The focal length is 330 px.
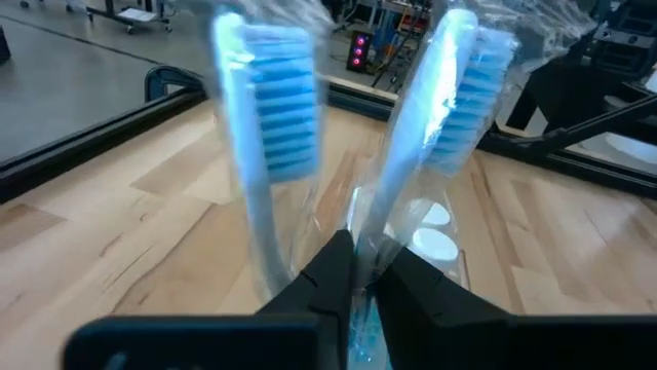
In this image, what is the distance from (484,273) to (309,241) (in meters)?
0.157

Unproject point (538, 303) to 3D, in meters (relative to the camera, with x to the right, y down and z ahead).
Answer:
(0.173, 0.097, 0.275)

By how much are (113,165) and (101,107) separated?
2.244 m

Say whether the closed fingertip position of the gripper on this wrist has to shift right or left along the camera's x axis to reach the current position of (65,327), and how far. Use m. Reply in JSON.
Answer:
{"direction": "left", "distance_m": 0.157}

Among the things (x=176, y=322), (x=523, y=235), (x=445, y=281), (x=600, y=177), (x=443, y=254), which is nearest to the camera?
(x=176, y=322)

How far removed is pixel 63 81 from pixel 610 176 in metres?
2.983

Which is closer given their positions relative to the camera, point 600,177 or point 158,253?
point 158,253

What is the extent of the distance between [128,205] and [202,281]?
10.2cm

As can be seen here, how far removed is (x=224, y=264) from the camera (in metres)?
0.241

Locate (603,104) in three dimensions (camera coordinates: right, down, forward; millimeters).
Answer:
(649, -200, 786)

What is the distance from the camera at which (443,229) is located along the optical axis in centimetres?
17.0

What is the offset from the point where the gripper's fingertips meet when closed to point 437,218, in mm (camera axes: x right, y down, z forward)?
(45, -3, 64)

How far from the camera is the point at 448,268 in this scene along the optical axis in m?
0.152

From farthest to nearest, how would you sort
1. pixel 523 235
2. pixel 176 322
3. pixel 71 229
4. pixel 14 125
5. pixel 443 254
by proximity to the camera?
pixel 14 125, pixel 523 235, pixel 71 229, pixel 443 254, pixel 176 322

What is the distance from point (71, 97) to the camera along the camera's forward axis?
2.127 meters

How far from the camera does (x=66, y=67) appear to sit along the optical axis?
247.9 cm

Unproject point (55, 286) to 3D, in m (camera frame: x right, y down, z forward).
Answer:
(-0.167, 0.059, 0.199)

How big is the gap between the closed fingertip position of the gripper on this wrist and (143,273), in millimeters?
179

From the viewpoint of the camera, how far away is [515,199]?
0.422 metres

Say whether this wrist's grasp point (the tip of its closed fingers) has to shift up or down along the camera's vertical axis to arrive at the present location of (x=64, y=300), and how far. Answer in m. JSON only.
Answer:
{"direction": "down", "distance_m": 0.047}

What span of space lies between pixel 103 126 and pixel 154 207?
0.121 metres

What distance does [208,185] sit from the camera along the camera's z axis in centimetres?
31.4

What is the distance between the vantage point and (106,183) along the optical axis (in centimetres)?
28.5

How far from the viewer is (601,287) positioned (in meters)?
0.311

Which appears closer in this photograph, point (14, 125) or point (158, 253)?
point (158, 253)

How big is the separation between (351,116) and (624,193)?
44.5 cm

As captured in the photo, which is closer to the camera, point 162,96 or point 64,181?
point 64,181
